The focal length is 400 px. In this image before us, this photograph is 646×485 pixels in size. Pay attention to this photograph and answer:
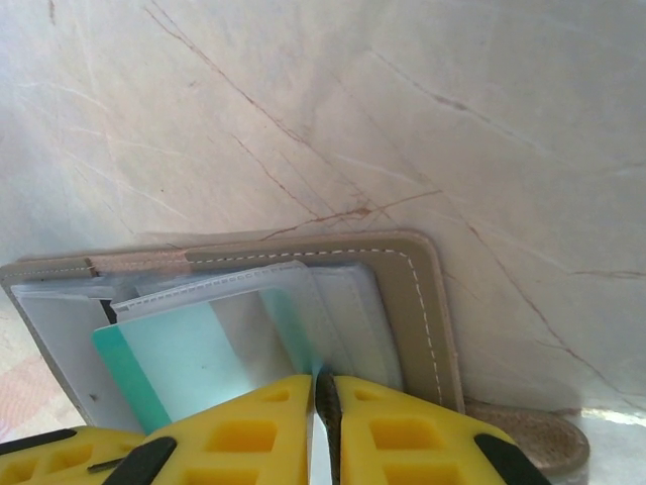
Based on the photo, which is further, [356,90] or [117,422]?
[117,422]

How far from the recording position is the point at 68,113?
0.307 feet

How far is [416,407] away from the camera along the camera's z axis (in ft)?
0.234

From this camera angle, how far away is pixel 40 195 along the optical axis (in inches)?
4.57

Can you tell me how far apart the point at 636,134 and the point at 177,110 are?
0.076m

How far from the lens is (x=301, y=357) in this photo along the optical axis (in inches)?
3.54

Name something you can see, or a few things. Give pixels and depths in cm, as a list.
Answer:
- card holder (425, 293): 7.3 cm
- teal card (163, 364): 10.4 cm

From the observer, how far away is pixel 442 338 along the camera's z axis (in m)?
0.075

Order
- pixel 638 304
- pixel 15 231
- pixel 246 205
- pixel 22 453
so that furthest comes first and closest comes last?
pixel 15 231 → pixel 22 453 → pixel 246 205 → pixel 638 304

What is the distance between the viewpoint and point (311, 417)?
83 millimetres

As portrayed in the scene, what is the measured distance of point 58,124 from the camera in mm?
97

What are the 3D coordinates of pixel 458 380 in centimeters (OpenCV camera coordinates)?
(2.8, 2.7, 7.8)

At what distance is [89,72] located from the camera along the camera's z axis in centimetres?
8.4

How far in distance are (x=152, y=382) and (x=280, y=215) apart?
0.063 m

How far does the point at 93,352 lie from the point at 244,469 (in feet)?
0.304

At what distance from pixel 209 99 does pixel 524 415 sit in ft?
0.282

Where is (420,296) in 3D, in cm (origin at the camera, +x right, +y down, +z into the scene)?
(1.9, 1.0, 7.4)

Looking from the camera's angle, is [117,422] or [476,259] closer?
[476,259]
